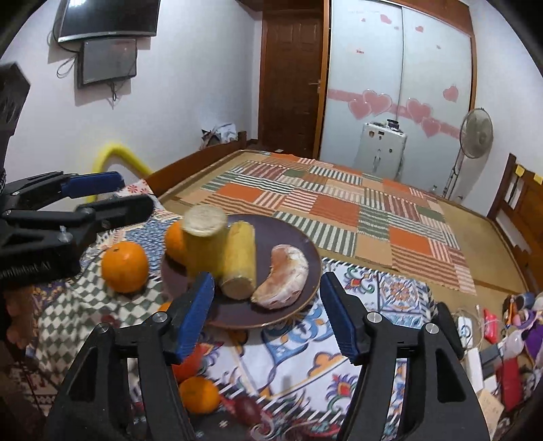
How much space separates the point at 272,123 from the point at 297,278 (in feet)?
8.939

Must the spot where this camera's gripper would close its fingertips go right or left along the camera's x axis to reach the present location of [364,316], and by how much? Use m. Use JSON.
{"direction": "right", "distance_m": 0.040}

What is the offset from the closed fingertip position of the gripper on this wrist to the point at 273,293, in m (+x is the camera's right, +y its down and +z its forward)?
(0.006, 0.029, 0.064)

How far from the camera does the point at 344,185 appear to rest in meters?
0.946

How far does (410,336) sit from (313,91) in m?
2.665

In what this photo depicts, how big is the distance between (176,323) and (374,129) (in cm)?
170.5

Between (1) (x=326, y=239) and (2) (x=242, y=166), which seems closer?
(1) (x=326, y=239)

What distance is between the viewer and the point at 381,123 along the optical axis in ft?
4.504

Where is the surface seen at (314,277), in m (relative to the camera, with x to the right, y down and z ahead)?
(0.054, 0.058, 0.223)

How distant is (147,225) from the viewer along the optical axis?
334 mm

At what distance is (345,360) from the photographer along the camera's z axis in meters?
0.162

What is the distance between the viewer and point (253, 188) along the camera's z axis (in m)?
0.870

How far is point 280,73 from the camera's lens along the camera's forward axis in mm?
2122

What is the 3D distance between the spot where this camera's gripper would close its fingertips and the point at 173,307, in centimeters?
6.3

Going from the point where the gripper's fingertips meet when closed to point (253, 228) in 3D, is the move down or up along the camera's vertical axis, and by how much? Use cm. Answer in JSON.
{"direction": "up", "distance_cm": 3.1}

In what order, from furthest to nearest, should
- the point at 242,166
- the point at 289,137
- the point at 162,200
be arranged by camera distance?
the point at 289,137
the point at 242,166
the point at 162,200

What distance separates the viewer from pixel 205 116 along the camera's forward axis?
1746 millimetres

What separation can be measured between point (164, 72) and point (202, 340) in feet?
5.536

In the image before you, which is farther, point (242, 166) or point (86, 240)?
point (242, 166)

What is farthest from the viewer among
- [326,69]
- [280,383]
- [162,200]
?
[326,69]

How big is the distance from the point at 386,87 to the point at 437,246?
156.9cm

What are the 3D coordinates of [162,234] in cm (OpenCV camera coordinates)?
(-16.9, 1.6, 31.4)

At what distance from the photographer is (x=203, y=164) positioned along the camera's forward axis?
100.6 centimetres

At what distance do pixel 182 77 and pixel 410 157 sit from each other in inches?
83.53

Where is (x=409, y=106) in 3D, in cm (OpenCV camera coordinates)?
(129.3, -106.0, 132.1)

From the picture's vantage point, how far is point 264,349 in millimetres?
173
